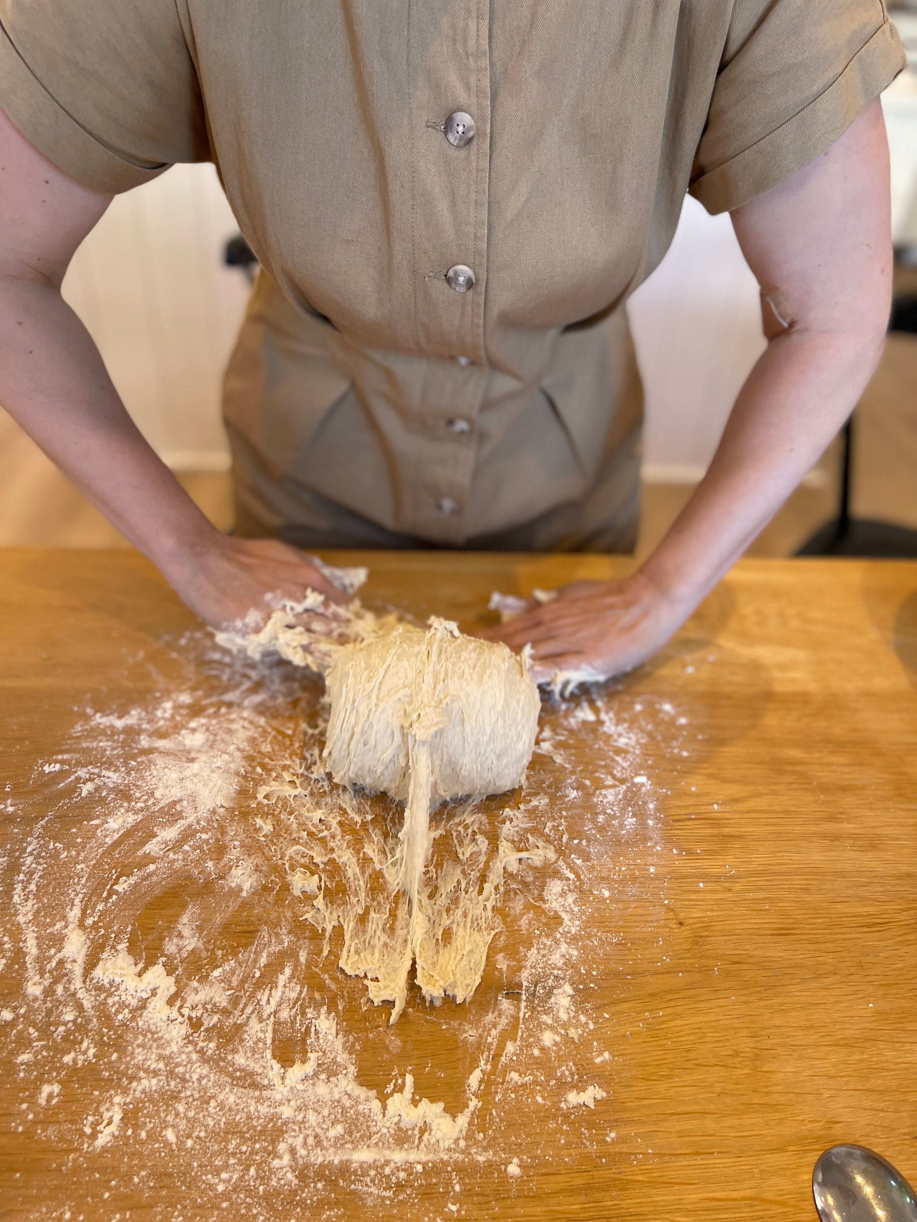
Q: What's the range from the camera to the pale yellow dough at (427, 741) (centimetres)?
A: 70.2cm.
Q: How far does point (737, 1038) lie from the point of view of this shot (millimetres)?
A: 625mm.
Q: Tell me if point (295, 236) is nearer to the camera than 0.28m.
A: Nope.
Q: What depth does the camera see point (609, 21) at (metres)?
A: 0.634m.
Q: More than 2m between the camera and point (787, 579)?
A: Nope.
